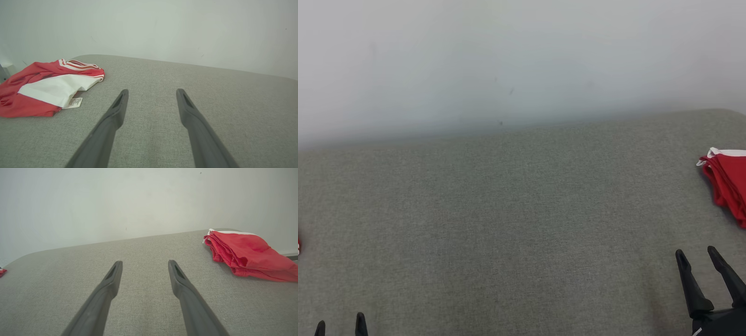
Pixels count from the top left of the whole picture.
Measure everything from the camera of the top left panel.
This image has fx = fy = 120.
[request] What's the camera depth reading for the label near (x=74, y=102)? Use a full sentence.
[reply] The label near (x=74, y=102) appears at a camera distance of 0.233 metres.
[request] Could you estimate how far point (x=179, y=17) is from the camera? Use a full sentence.
[reply] Point (x=179, y=17) sits 0.549 metres from the camera.
[request] If you stretched a string from the label near (x=74, y=102) straight to point (x=178, y=156), how long would it be? Use a full sentence.
[reply] Going straight from the label near (x=74, y=102) to point (x=178, y=156) covers 0.217 metres.
[request] Would point (x=34, y=36) be more than 0.3 metres from the camera in this shot? Write 1 for yes and 0 for no.
[reply] 1
[request] How far do you reckon point (x=179, y=17) is from point (x=255, y=99)? Use a full sentence.
[reply] Going straight from point (x=179, y=17) to point (x=255, y=99) covers 0.457 metres.
[request] Determine whether point (x=178, y=156) is located at a distance greater than 0.3 metres from the camera. Write 1 for yes and 0 for no.
[reply] 0
[request] Say which is more distant from the camera: point (x=255, y=99) or point (x=91, y=43). Use a full sentence.
[reply] Comparing point (x=91, y=43) and point (x=255, y=99), the more distant object is point (x=91, y=43).
